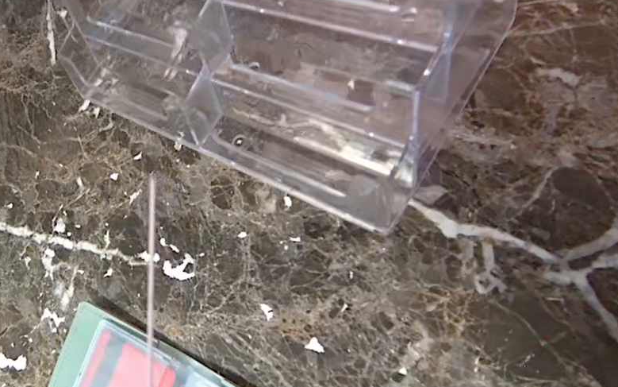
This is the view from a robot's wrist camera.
### I'd like the distance from the camera to point (562, 37).
A. 28cm
B. 7cm
C. 14cm
D. 4cm
A

### Along the viewing direction, how far away is point (366, 309)?
A. 26cm
B. 39cm
A

### What's the difference between how far point (0, 250) is and how far point (466, 370) is from the camera?
A. 5cm
B. 31cm
C. 17cm
D. 9cm
D

